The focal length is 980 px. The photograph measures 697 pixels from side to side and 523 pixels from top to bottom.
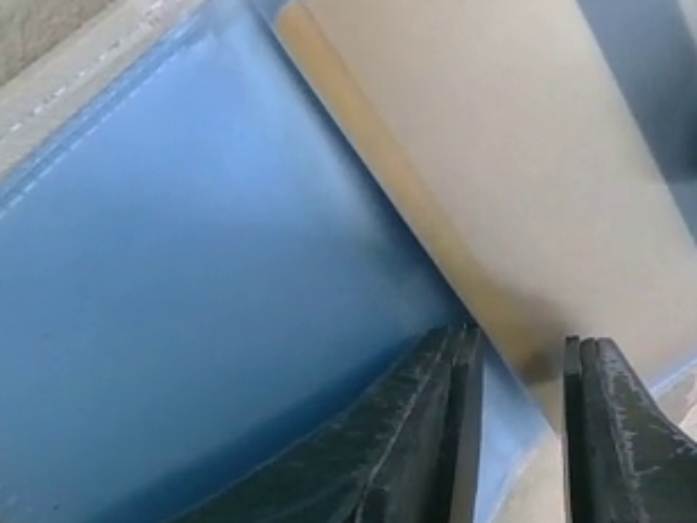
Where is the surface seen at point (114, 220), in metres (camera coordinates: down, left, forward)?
(-0.004, 0.023, 0.109)

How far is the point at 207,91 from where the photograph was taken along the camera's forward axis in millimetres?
114

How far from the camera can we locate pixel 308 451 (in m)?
0.10

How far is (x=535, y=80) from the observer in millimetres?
128

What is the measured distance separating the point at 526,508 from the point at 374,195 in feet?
0.25

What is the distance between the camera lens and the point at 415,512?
104mm

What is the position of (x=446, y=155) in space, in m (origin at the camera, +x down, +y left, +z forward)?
(-0.014, -0.013, 0.130)

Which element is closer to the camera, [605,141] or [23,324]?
[23,324]

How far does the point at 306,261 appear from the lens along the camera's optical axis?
0.13 meters

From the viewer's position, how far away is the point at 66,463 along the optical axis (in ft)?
0.36

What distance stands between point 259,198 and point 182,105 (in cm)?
1.4

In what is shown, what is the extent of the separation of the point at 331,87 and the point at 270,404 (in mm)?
39

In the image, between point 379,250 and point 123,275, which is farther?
point 379,250

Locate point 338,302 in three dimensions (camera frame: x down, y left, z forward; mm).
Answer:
(5, 1, 130)

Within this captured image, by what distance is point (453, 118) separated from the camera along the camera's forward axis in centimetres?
12.8

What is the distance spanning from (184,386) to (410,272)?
0.04 metres

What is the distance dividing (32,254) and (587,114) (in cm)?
7.2

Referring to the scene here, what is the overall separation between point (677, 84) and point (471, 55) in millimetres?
33

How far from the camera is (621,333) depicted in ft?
0.49

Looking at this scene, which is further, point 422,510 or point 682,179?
point 682,179

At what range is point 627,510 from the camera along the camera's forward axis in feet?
0.26
